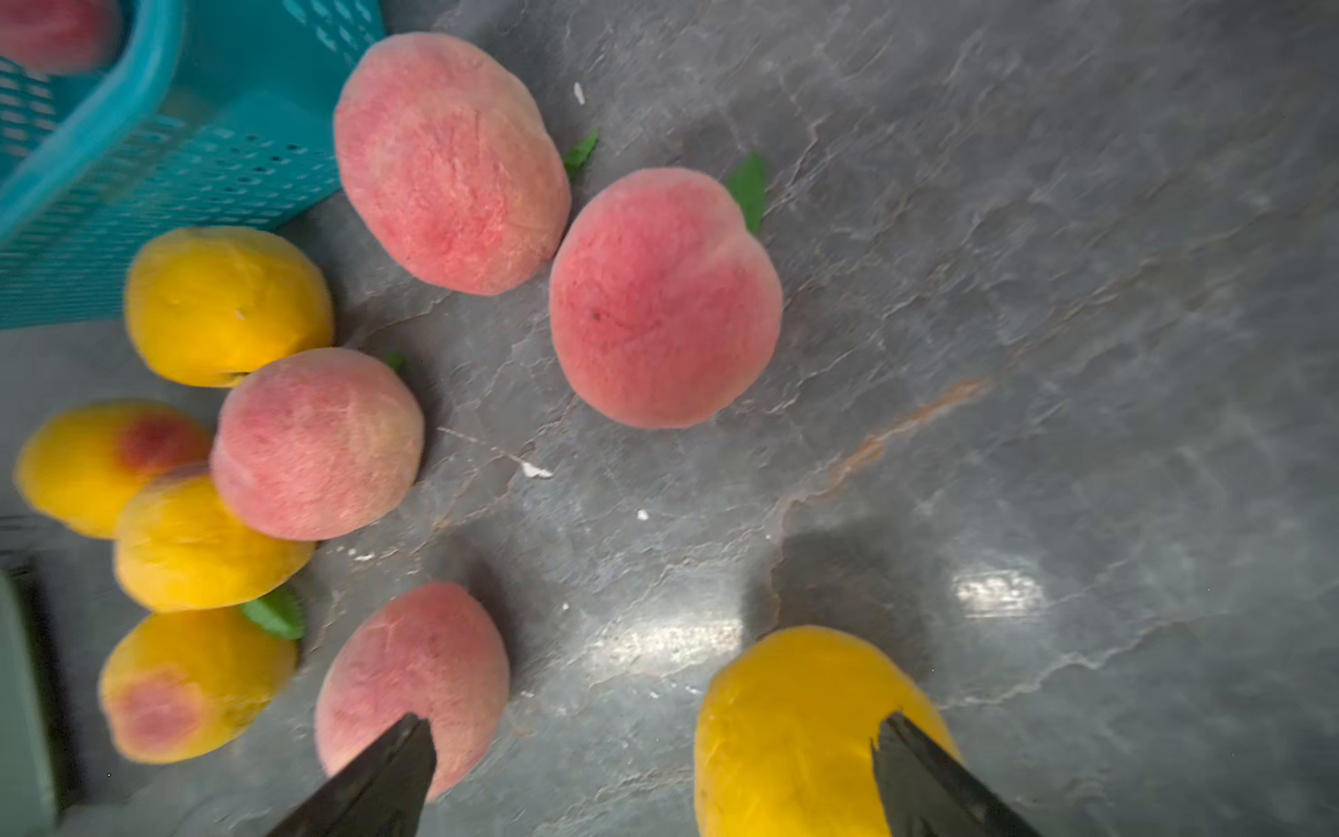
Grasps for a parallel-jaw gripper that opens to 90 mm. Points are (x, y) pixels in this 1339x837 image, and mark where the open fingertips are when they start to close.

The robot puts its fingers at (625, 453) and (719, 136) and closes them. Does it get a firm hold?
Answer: Yes

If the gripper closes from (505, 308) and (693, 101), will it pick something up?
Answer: No

